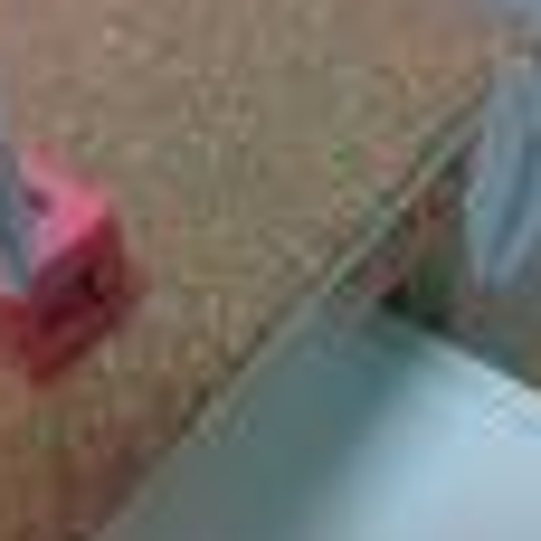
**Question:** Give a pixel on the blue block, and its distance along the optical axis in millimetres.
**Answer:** I can't tell, because I don't see any blue block.

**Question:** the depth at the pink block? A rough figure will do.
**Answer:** It's about 240 mm away.

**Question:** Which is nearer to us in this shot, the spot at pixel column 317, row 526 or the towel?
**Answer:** The camera can't see the towel from here.

